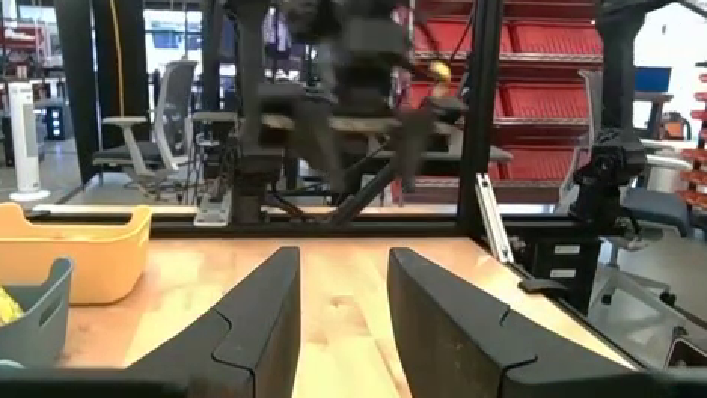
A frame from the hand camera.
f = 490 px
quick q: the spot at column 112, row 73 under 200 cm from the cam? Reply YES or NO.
NO.
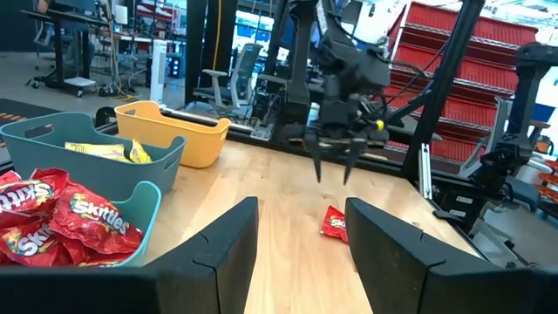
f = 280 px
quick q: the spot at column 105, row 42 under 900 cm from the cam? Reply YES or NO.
YES.
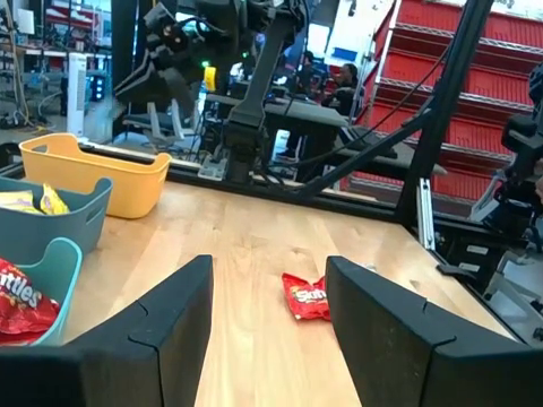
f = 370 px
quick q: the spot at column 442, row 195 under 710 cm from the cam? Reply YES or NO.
YES.
